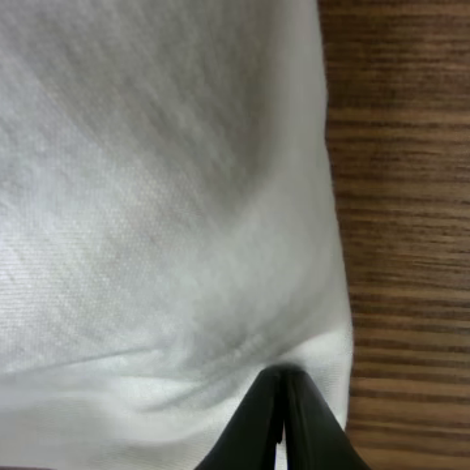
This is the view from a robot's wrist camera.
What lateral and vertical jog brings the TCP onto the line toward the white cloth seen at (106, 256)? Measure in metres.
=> left: 0.03 and up: 0.04
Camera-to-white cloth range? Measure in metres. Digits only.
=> 0.07
